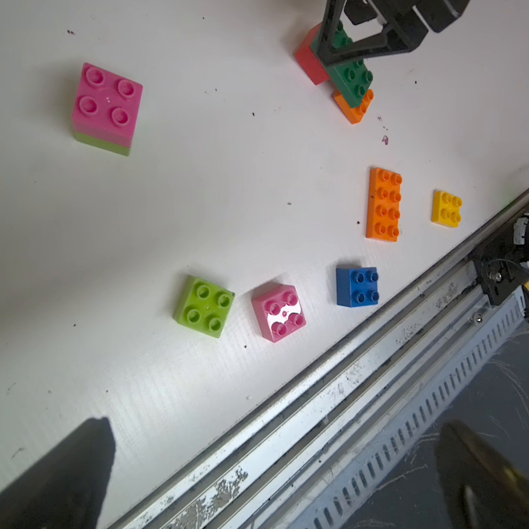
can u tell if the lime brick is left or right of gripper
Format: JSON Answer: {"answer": "left"}
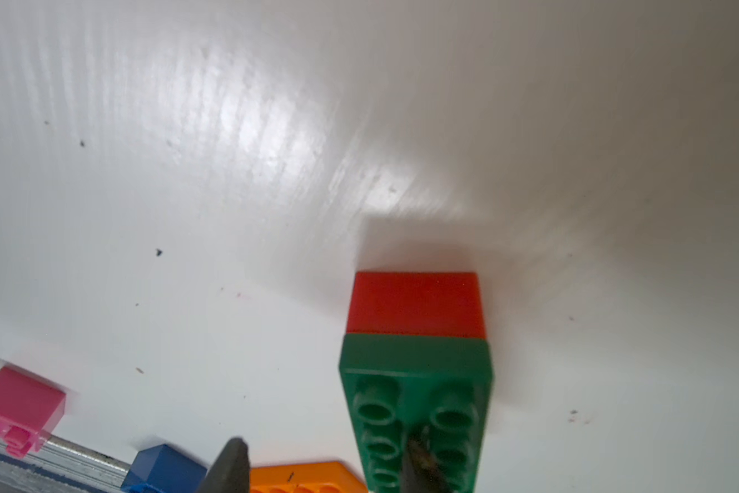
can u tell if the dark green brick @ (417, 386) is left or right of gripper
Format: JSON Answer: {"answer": "right"}
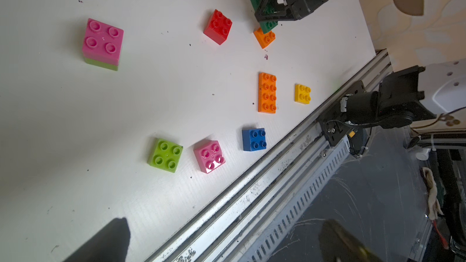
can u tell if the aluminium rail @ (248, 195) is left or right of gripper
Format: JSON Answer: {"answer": "right"}
